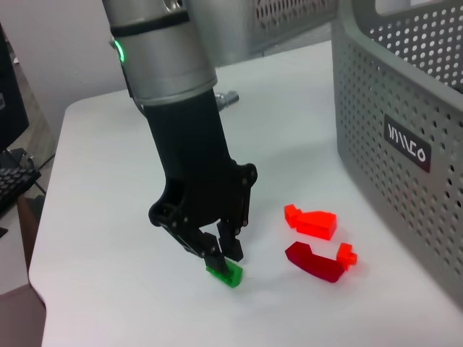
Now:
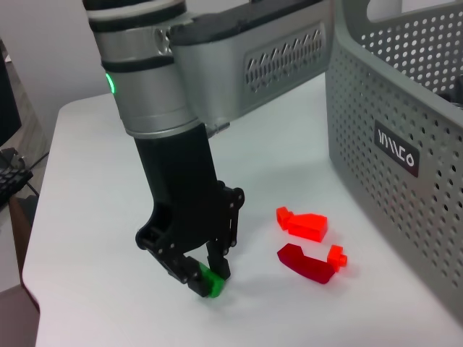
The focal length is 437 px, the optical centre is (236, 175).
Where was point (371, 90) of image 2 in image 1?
[381, 84]
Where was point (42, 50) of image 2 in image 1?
[48, 50]
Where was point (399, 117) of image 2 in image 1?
[410, 111]
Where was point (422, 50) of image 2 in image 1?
[432, 43]
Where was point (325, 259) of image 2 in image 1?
[334, 258]
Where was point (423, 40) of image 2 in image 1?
[433, 33]
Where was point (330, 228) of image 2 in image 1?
[339, 226]
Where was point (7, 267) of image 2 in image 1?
[15, 266]
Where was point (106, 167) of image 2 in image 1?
[112, 166]
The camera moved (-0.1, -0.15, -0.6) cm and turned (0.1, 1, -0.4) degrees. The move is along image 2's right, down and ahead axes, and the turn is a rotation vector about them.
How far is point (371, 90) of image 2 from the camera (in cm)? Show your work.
Same point in image 1: (381, 84)
Lens distortion: small
With the camera's turn undone = (381, 84) rotated by (-0.1, -1, 0.4) degrees = (373, 86)
Parallax in y = 86 - 90 = -4 px, too small to triangulate
Depth: about 31.4 cm
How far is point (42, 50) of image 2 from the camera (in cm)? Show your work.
Same point in image 1: (48, 50)
Lens distortion: small
With the camera's turn undone = (48, 50) rotated by (-0.1, -1, 0.4) degrees = (40, 49)
Parallax in x = 40 - 42 = -2 px, too small to triangulate
Depth: about 70.9 cm
